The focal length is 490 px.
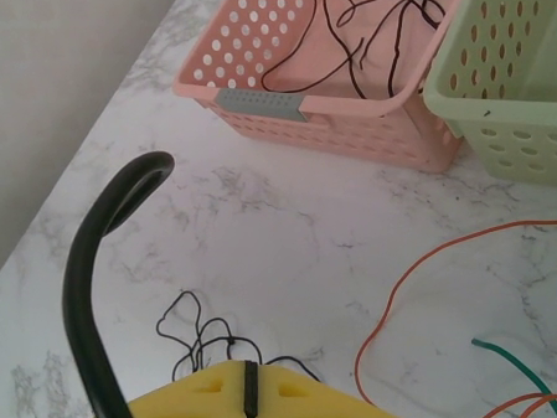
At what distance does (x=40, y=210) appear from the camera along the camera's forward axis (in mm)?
605

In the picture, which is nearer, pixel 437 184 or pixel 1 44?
pixel 437 184

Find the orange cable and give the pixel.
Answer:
(546, 223)

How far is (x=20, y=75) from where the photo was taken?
61.4 cm

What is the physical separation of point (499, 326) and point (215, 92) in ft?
0.735

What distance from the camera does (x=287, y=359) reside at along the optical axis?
0.303 meters

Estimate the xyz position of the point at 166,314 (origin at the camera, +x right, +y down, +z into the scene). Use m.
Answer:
(-0.088, 0.083, 0.383)

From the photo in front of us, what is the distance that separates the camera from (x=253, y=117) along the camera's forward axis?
0.361 metres

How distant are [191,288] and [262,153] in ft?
0.410

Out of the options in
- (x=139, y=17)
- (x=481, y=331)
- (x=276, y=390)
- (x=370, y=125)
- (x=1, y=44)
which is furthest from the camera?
(x=139, y=17)

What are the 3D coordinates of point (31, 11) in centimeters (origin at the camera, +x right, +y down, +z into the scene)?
(-31.9, -25.6, 60.7)

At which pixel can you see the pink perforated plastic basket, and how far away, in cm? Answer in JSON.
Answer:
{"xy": [347, 129], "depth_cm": 30.1}

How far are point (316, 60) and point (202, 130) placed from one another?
0.132m

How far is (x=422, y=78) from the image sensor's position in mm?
240

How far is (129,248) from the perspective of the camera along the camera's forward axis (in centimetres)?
45.3

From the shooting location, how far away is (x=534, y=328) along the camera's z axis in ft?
0.779

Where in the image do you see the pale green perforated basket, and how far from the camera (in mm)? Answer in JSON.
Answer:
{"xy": [521, 86], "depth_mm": 294}

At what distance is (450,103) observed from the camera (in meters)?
0.218

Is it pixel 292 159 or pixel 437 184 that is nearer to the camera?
pixel 437 184

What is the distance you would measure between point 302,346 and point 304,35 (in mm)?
280
